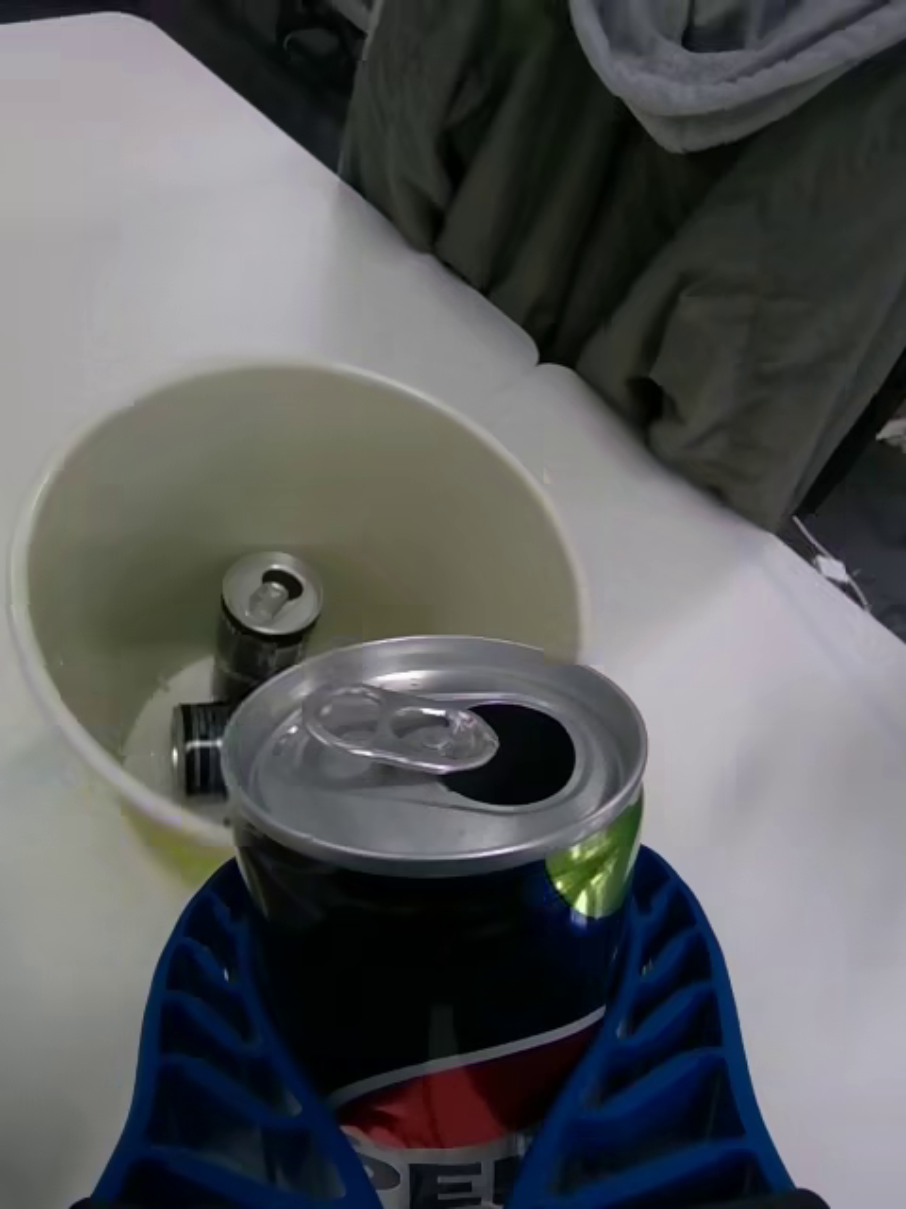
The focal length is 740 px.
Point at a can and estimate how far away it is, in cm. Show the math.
Location: (268, 614)
Endpoints: (217, 623), (308, 633)
Size in the image = sqrt((308 - 217)**2 + (633 - 623)**2) = 92 px
Real size ~ 4.4 cm
Depth = focal length * real size / size in the image = 740 * 4.4 / 92 = 35.4 cm
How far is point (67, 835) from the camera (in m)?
0.399
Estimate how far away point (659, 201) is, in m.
0.612
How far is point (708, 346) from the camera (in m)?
0.575
